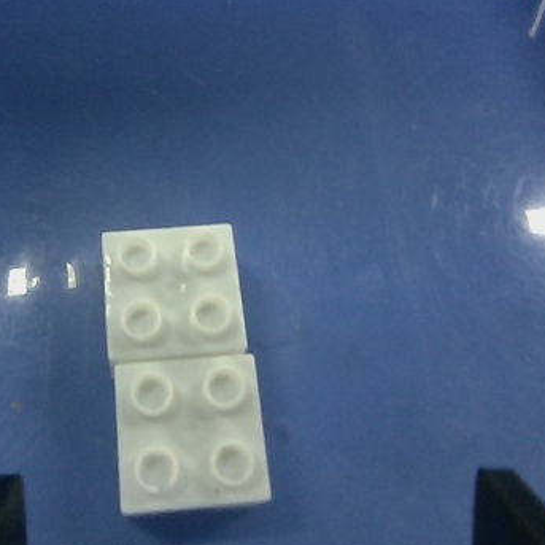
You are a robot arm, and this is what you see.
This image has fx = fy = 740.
Aligning with the block located at [189, 413]. Lateral correction? Vertical correction?
left: 1.2 cm / up: 1.6 cm
